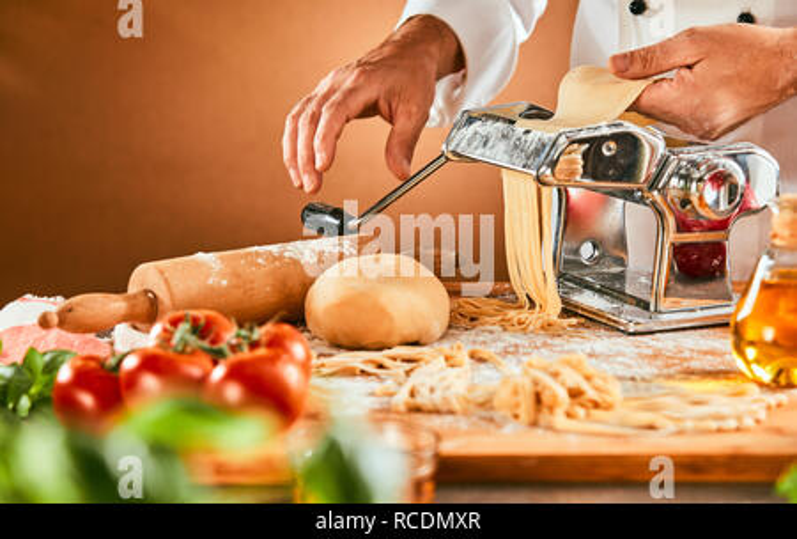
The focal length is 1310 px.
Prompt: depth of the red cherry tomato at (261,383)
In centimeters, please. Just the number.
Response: 69.6

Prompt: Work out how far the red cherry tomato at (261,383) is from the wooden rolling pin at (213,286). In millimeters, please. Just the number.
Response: 250

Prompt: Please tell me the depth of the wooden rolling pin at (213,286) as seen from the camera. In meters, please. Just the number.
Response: 0.934

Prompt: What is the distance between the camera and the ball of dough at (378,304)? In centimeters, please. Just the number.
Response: 89.4

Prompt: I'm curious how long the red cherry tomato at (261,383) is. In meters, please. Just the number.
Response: 0.053

